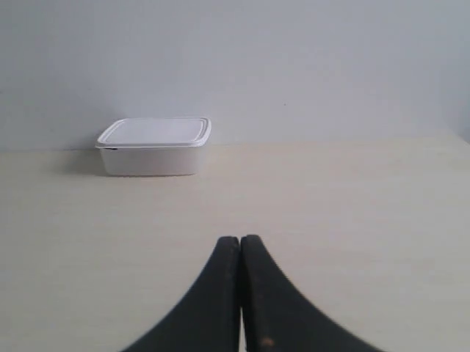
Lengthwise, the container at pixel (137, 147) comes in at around 7.0 inches.
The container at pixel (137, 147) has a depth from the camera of 23.2 inches.
